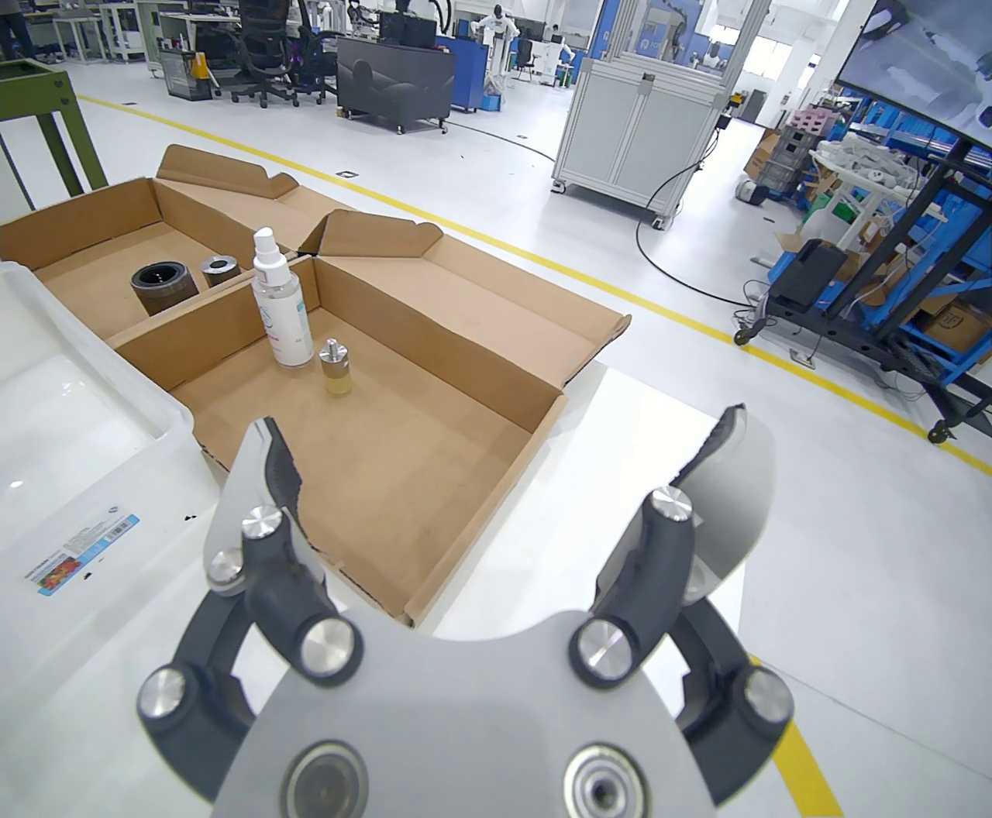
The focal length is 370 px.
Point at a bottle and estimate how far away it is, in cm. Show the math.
Pixel: (280, 308)
Edge pixels: (259, 229), (300, 366)
Size in pixels = sqrt((300 - 259)^2 + (366 - 229)^2) = 143 px
Real size: about 13.9 cm
Depth = focal length * real size / size in pixels = 370 * 13.9 / 143 = 36.0 cm
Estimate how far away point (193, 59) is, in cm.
306.8
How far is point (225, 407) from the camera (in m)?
0.347
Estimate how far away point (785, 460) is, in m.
1.232
